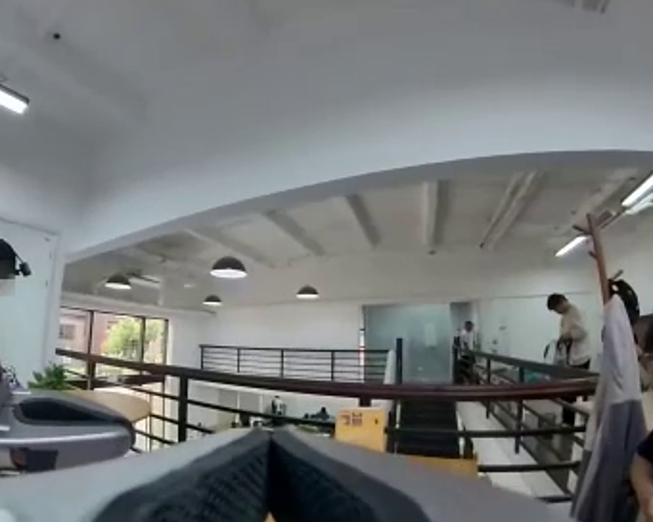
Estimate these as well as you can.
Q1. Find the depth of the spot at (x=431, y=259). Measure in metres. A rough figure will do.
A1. 6.6 m.

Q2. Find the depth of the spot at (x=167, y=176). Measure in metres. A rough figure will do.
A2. 2.3 m.

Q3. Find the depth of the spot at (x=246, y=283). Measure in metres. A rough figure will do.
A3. 7.2 m.

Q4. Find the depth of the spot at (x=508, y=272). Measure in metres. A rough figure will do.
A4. 6.1 m.

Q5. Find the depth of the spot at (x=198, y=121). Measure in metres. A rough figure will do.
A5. 2.3 m.

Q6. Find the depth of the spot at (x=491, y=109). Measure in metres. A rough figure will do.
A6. 1.6 m.

